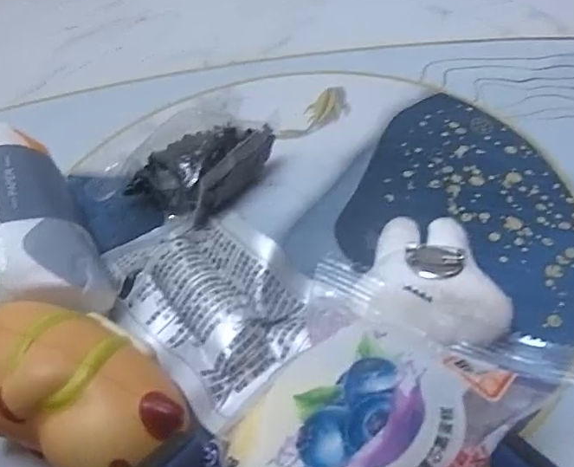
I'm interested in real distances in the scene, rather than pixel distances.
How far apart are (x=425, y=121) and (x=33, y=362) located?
0.211 m

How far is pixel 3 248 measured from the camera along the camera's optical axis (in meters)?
0.211

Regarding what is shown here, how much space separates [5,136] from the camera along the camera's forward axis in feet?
0.830

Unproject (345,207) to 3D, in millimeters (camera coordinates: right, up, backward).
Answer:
(24, 11, -265)

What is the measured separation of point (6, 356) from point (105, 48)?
288 mm

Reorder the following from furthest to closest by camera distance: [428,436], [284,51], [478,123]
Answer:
[284,51]
[478,123]
[428,436]

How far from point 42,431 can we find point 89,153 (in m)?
0.185

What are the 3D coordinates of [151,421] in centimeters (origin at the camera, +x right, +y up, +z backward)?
(-3.7, -5.0, -16.6)

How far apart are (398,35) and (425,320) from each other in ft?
0.759

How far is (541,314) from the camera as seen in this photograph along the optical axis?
21.4 centimetres

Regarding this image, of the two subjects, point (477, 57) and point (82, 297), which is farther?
point (477, 57)

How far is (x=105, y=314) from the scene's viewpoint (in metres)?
0.221

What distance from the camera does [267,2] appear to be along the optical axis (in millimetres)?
424

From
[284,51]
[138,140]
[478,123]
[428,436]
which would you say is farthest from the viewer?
[284,51]

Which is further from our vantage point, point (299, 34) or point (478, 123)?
point (299, 34)

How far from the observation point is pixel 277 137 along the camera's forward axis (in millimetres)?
307

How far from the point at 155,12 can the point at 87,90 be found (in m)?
0.104

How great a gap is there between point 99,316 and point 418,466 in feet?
0.368

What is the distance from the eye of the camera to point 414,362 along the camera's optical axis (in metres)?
0.153

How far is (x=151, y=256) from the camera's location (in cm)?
23.9

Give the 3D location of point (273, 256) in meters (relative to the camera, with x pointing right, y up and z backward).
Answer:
(-0.005, -0.008, -0.225)

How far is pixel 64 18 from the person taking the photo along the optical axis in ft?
1.522

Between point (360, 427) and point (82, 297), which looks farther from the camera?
point (82, 297)
